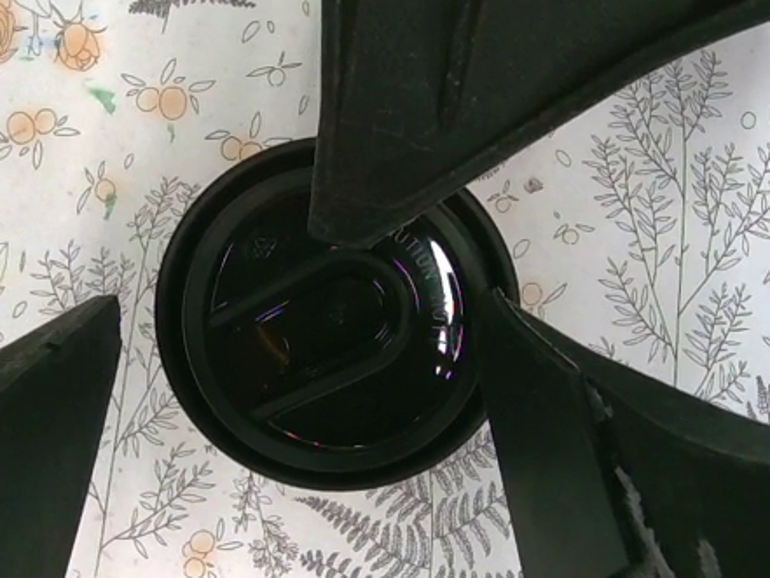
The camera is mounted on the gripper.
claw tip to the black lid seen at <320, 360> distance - 1.7 cm
